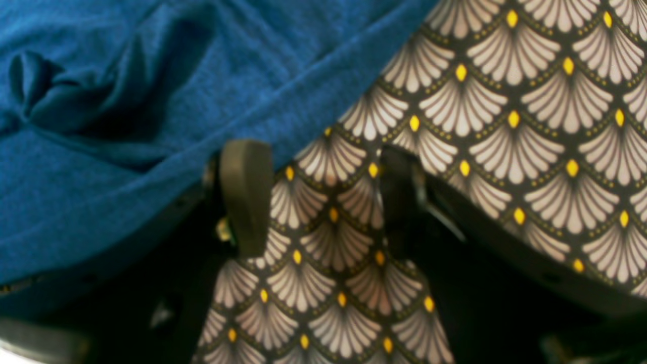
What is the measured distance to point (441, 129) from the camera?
0.391ft

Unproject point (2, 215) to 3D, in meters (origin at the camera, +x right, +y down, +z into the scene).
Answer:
(-0.192, 0.020, 0.162)

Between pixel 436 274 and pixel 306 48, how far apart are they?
0.10 m

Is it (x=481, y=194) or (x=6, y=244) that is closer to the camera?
(x=481, y=194)

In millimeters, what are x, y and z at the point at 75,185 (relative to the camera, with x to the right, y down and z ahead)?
(-134, 2, 148)

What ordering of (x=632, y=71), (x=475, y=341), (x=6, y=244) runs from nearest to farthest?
(x=475, y=341), (x=632, y=71), (x=6, y=244)

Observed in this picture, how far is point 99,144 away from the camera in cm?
13.5

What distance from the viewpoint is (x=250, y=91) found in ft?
0.43

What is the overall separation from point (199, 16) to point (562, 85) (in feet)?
0.52

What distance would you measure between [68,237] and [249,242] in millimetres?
119

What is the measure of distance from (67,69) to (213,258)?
14.3 cm

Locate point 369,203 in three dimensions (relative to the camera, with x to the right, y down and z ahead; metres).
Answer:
(0.021, 0.009, 0.126)

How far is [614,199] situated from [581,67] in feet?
0.18

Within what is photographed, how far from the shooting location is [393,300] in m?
0.12

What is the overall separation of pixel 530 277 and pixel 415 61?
0.10m

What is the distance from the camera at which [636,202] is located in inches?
4.19

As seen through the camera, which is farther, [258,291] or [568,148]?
[258,291]

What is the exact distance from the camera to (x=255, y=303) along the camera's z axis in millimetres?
137

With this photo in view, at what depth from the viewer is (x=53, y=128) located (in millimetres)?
128

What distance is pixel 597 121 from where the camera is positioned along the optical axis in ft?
0.35

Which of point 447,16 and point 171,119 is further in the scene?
point 171,119

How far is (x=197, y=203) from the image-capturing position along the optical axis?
0.08m

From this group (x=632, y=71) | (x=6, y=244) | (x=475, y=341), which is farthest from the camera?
(x=6, y=244)
